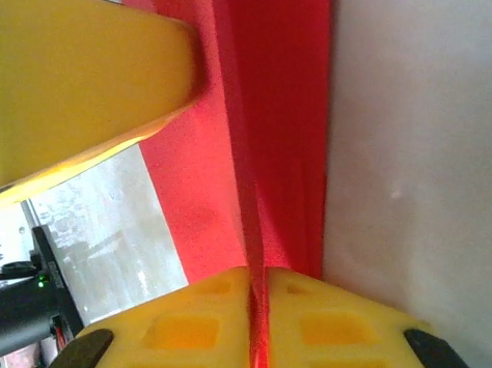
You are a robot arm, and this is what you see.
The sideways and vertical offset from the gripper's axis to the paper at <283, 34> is 0.5 cm to the right and 5.5 cm up.
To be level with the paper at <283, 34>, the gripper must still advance 1.2 cm.
